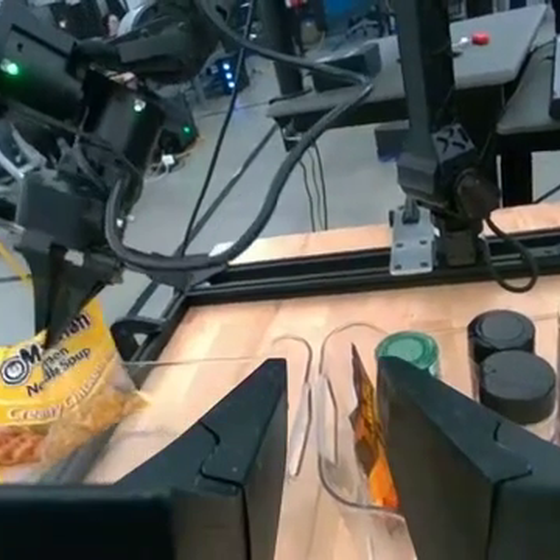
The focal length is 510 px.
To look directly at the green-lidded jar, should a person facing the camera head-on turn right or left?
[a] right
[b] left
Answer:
b
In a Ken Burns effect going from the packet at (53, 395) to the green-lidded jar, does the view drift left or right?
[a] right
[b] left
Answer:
a
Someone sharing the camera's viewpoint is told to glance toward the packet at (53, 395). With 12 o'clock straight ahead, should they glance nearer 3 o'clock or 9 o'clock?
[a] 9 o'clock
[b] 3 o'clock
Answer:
a
